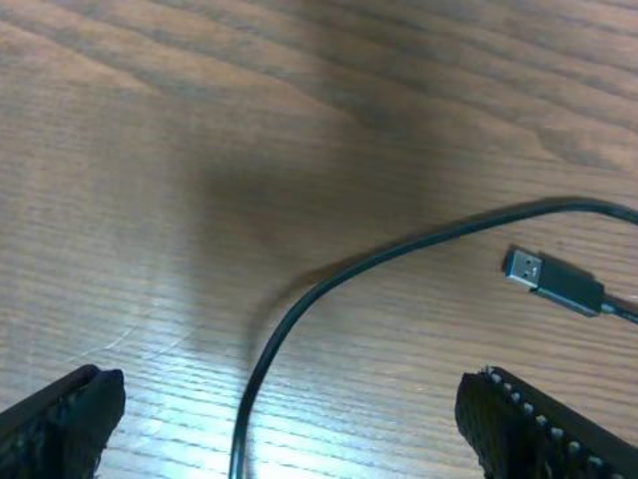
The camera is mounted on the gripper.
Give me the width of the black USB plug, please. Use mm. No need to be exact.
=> 16 mm
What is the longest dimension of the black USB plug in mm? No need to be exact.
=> 43 mm
